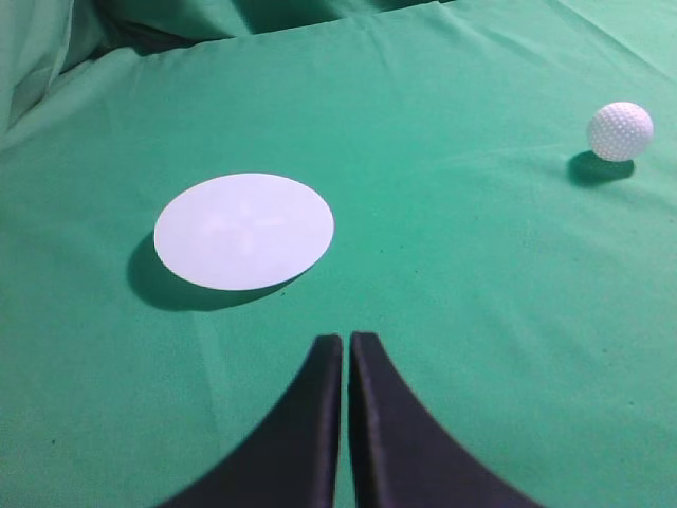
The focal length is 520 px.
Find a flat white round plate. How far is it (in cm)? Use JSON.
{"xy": [244, 231], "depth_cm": 34.8}
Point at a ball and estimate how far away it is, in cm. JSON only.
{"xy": [620, 131], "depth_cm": 34.5}
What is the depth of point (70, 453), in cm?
24.6
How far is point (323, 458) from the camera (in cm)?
7.1
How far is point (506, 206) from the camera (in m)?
0.346
